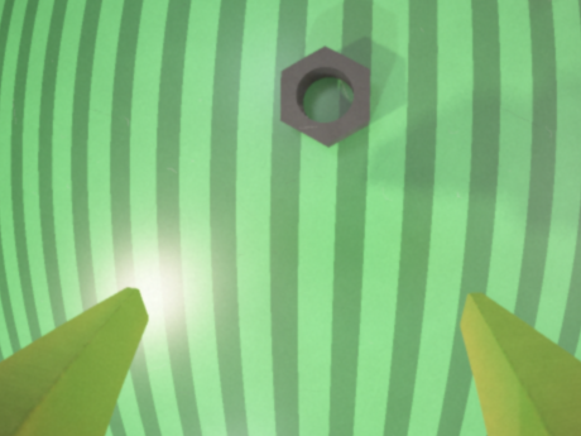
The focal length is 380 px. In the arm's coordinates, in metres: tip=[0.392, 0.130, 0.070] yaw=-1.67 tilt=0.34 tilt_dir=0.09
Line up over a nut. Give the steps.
Nut: pixel (317, 71)
Where the gripper would land: (326, 249)
Error right in the image ≈ -0.003 m
Error up in the image ≈ 0.070 m
Image right, in the arm's axes = (cos(yaw), sin(yaw)) = (cos(-1.67), sin(-1.67)) = (-0.099, -0.995)
Image up, in the arm's axes = (-sin(yaw), cos(yaw)) = (0.995, -0.099)
Move = error right × image right + error up × image up = -0.003 × (-0.099, -0.995) + 0.070 × (0.995, -0.099) = (0.070, -0.004) m
Target = tip + move = (0.392, 0.130) + (0.070, -0.004) = (0.462, 0.126) m
Length of the move = √(0.070² + (-0.004)²) = 0.070 m
Already lined up (within 0.02 m)? 0.070 ≥ 0.02, so no
